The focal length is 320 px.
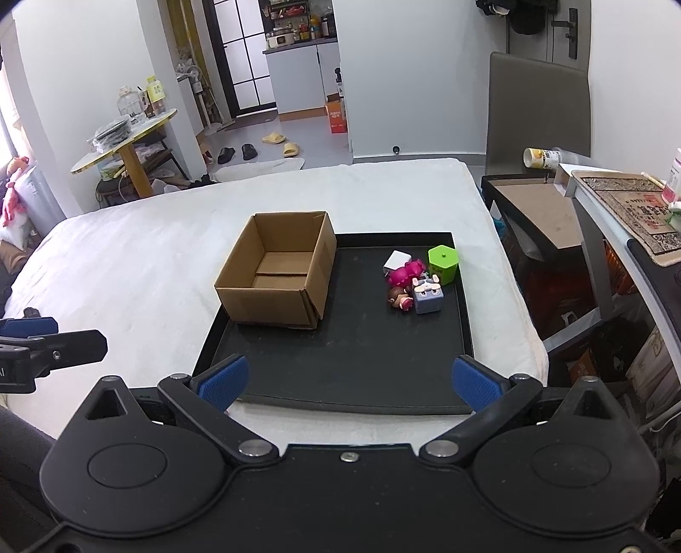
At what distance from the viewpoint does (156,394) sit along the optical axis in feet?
0.26

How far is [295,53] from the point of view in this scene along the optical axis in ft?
7.27

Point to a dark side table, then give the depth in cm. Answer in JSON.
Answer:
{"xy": [536, 212], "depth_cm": 67.6}

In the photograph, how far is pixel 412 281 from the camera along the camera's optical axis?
1.644 ft

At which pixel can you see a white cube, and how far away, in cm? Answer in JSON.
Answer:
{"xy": [396, 260], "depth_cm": 56.0}

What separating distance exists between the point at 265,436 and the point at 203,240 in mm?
530

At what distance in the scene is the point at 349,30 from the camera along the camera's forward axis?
4.204ft

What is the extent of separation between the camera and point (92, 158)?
0.85 metres

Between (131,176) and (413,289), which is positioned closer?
(413,289)

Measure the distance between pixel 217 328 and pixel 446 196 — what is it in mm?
580

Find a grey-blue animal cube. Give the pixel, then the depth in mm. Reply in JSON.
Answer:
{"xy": [427, 295], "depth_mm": 475}

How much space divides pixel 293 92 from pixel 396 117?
1.43m

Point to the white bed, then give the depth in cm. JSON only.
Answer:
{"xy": [127, 264], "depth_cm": 72.1}

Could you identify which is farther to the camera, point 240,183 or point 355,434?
point 240,183

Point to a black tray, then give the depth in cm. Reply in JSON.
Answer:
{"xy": [362, 362], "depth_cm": 45.2}

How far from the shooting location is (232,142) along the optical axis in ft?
8.10

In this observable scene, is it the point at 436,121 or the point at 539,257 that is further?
the point at 436,121

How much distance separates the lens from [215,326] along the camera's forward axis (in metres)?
0.49

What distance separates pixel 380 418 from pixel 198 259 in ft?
1.77

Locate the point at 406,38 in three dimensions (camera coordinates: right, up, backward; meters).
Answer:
(0.292, 1.267, -1.270)

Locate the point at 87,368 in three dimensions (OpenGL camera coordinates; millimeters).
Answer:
(-565, -185, -490)

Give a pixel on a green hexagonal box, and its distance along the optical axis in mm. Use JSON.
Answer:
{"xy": [444, 264], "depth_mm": 505}

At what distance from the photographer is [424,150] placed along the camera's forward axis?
5.737 ft
